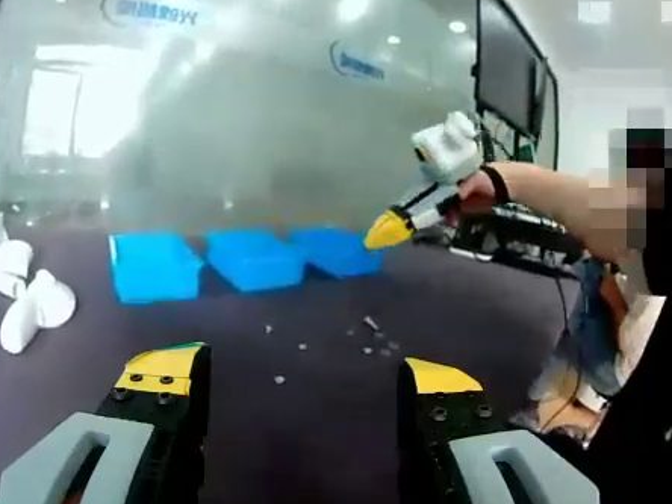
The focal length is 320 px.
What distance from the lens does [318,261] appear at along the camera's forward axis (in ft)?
1.963

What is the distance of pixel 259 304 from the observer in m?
0.414

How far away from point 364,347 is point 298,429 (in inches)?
5.69

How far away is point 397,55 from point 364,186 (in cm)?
50.8

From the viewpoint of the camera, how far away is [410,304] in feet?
1.556

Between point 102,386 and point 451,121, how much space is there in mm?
460

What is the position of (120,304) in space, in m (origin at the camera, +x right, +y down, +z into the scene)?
(-0.264, 0.073, 0.330)

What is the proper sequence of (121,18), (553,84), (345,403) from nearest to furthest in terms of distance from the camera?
(345,403), (121,18), (553,84)

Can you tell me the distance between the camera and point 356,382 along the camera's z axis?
0.914 ft

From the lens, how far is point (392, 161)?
1099 millimetres

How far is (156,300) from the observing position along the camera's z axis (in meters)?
0.356

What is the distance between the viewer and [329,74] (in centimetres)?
83.2

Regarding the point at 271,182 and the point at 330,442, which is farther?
the point at 271,182

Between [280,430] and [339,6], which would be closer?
[280,430]

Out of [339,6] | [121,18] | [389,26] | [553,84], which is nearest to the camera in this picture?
[121,18]

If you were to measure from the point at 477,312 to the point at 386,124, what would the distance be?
781 mm

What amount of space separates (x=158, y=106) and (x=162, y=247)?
1.116 feet

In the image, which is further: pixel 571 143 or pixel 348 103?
pixel 571 143

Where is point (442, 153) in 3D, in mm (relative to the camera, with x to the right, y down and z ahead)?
(134, -118, 369)

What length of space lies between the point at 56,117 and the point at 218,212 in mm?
457

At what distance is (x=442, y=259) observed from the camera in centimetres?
76.4

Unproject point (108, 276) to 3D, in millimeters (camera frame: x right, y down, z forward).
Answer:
(-341, 46, 397)

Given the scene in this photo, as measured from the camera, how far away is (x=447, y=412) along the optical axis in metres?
0.076
